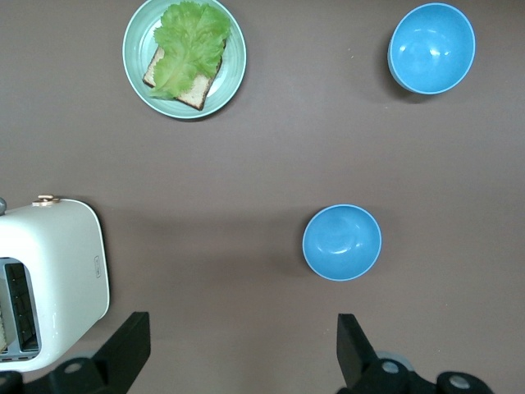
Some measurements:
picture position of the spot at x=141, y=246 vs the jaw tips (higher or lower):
higher
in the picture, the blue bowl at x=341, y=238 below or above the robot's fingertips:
above
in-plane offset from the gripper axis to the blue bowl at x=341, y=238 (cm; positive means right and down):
[15.0, 4.4]
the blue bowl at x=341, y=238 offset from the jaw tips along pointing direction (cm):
41.6
